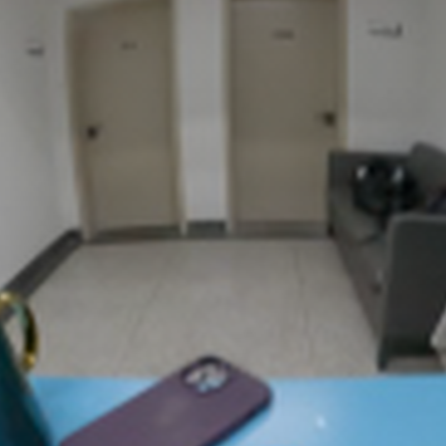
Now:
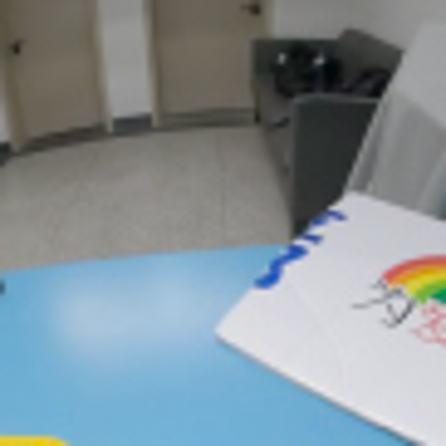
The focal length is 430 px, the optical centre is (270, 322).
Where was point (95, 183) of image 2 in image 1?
[173, 284]
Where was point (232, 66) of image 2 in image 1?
[306, 177]
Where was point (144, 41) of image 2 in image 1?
[222, 145]
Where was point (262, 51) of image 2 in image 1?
[336, 163]
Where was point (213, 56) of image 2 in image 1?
[288, 166]
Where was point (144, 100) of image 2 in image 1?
[220, 205]
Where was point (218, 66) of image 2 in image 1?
[292, 176]
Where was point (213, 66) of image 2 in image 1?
[287, 176]
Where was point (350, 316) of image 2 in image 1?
out of view
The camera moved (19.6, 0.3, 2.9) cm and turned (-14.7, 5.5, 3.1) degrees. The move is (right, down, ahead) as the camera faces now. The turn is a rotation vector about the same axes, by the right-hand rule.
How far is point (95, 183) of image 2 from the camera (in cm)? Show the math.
Same point in image 1: (173, 284)
Lens distortion: too large to triangulate
Depth ~ 240.0 cm
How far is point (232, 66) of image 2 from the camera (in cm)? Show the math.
Same point in image 1: (306, 177)
Lens distortion: too large to triangulate
Depth ~ 294.8 cm
